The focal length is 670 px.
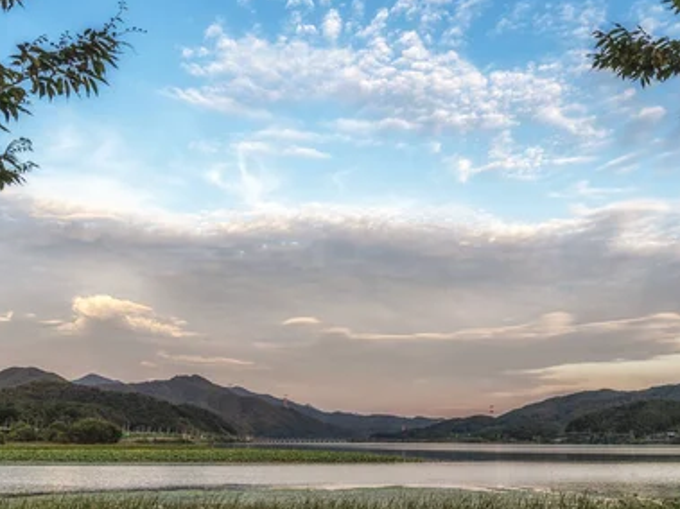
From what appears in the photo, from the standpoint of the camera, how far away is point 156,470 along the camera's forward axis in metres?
48.2

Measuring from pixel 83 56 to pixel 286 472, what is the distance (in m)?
44.6

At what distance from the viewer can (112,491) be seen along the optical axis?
2696 centimetres

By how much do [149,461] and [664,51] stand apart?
5952 centimetres

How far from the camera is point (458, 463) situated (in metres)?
73.3

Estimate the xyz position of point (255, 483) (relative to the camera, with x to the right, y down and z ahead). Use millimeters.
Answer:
(-4298, 11760, 34635)

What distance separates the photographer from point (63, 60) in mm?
7205

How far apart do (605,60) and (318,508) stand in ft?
28.3

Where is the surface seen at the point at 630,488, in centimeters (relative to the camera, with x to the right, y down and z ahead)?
(1392, 1120, 3151)

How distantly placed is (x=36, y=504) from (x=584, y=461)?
75.6 m

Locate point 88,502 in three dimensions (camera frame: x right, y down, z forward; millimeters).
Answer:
(-4228, 4198, 11496)

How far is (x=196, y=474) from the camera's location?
4518 cm

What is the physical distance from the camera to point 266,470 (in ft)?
167

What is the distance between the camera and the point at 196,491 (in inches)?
1075

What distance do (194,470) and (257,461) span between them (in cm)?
1504

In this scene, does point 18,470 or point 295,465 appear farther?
point 295,465

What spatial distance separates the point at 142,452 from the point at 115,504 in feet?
227

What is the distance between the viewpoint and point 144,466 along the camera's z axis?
5327cm

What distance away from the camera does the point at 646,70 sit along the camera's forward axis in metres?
10.6
